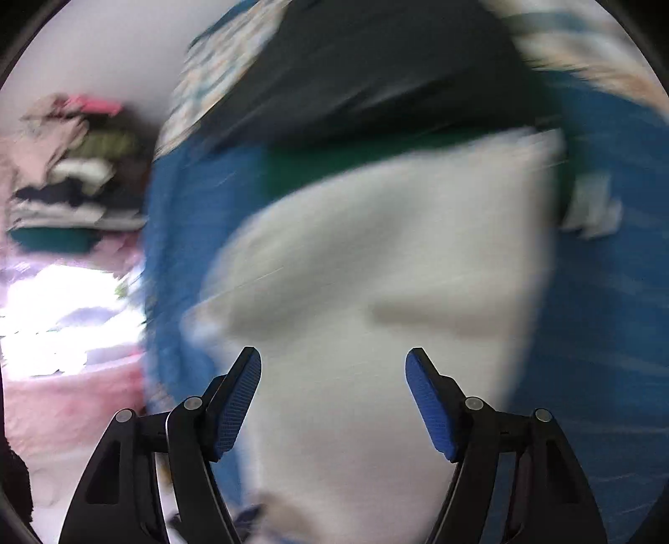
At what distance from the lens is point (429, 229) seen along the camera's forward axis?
179 millimetres

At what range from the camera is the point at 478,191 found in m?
0.16

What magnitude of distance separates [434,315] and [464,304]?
0.02 m

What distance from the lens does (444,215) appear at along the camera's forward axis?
0.17 meters

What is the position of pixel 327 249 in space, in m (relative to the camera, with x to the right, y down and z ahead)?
(-0.004, -0.034, 0.230)

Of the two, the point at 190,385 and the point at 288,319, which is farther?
the point at 190,385

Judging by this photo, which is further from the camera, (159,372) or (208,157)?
(159,372)

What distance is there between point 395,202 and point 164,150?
26.97 inches

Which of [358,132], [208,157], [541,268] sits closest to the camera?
[541,268]

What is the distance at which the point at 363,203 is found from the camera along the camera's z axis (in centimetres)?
20.9

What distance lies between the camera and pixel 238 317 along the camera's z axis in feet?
1.03

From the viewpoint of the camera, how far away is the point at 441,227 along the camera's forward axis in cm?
17.4

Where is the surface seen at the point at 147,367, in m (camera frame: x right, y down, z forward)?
(-0.561, 0.242, 0.611)

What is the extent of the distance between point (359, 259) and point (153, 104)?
5.399 ft

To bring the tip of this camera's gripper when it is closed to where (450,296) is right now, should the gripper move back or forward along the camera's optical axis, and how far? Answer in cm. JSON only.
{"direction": "forward", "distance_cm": 4.2}

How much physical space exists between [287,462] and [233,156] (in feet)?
1.41

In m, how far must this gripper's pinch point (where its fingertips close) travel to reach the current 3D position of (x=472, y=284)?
0.11

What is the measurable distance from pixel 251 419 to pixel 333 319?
0.20 meters

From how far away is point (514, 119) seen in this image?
11.8 cm

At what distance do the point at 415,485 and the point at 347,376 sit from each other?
129 millimetres

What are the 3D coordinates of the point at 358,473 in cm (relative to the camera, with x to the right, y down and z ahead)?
(2.7, 19.0, 21.5)

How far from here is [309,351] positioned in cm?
24.5

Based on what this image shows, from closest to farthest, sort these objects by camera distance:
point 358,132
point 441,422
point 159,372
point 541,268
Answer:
point 441,422, point 541,268, point 358,132, point 159,372

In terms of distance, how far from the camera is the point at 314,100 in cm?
16.9

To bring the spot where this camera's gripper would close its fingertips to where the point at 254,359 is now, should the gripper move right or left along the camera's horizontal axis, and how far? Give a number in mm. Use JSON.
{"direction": "left", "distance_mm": 37}

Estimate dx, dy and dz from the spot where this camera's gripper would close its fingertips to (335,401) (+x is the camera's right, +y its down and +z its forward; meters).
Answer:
(0.001, 0.072, 0.101)

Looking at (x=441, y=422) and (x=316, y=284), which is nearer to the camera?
(x=441, y=422)
